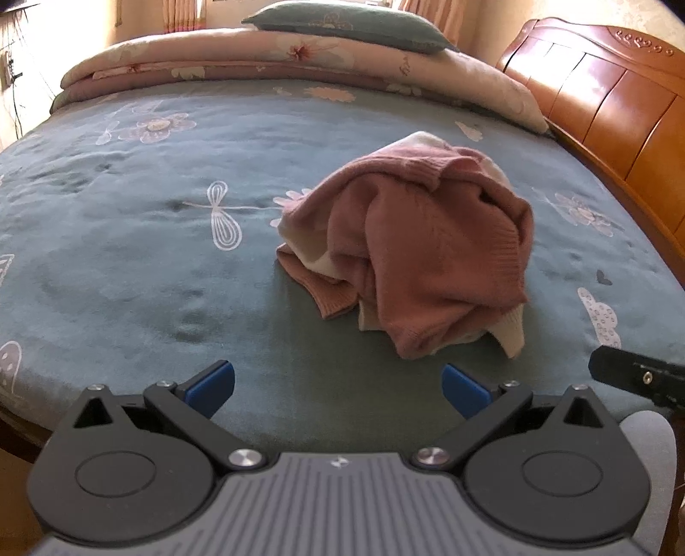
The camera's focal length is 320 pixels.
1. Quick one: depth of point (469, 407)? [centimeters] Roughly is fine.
It's 11 centimeters away.
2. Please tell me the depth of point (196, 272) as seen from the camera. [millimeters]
289 millimeters.
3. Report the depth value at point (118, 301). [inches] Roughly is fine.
Maybe 10 inches.
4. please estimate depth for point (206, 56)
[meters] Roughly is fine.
Somewhere near 0.78 meters.
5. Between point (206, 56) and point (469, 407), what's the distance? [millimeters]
~1163 millimeters
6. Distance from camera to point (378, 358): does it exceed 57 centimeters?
no
